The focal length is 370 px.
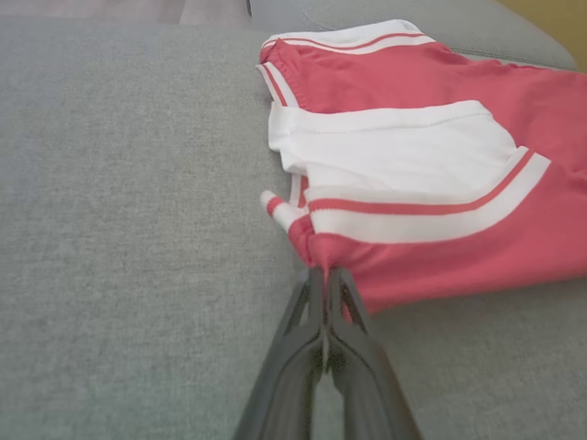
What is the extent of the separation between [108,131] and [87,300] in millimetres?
100

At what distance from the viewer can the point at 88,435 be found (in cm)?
9.3

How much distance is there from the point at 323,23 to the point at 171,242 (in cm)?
51.8

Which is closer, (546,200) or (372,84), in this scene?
(546,200)

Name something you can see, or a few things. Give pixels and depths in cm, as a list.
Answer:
- garment (519, 180): 17.4 cm

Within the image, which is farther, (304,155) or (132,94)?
(132,94)

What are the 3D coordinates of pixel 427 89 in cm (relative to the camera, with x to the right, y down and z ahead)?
(8.7, -8.5, 23.8)

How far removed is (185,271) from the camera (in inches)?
5.26

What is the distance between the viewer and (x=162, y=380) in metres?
0.106

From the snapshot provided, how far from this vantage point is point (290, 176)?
0.175 meters

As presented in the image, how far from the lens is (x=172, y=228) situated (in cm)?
14.7

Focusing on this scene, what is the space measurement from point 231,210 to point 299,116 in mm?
71

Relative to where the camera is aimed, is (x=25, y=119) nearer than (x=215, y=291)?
No

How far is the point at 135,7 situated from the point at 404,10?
1330mm

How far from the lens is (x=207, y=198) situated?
0.527 ft

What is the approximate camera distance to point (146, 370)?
10.7 centimetres

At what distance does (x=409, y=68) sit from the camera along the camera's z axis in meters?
0.254

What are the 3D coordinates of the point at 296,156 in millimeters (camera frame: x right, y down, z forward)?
(1, -29, 172)
